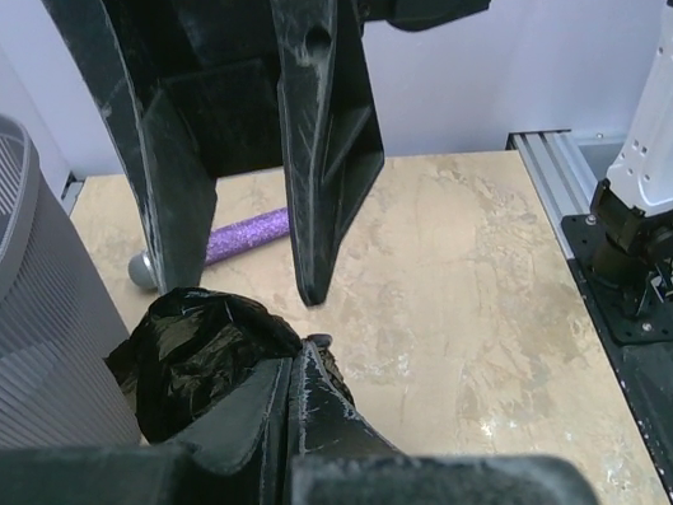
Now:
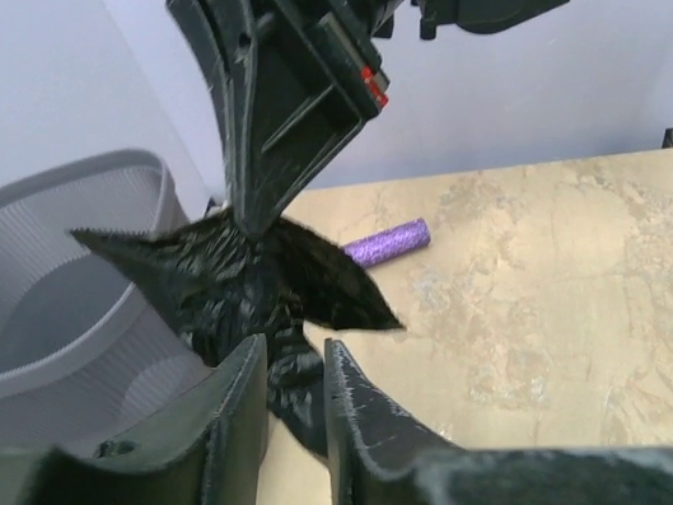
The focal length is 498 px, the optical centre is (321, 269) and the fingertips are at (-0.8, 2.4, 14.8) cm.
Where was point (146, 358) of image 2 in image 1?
[7, 345]
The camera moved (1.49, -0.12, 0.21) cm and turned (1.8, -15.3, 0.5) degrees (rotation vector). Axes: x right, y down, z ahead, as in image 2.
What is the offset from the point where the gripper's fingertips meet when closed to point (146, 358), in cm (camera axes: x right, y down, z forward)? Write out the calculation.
In image 1: (7, 345)
Lens distortion: small, but there's too little parallax to triangulate reliably
Depth ~ 35.3 cm
Right of the camera = (x - centre x) * depth / focal length = (146 - 321) * 35.3 / 498 = -12.4 cm
Down from the camera = (y - centre y) * depth / focal length = (358 - 269) * 35.3 / 498 = 6.3 cm
Offset = (right, down, depth) - fingertips = (-12.4, 6.3, 35.3) - (-0.8, 2.4, 14.8) = (-11.6, 3.9, 20.5) cm
Between the fingers? no
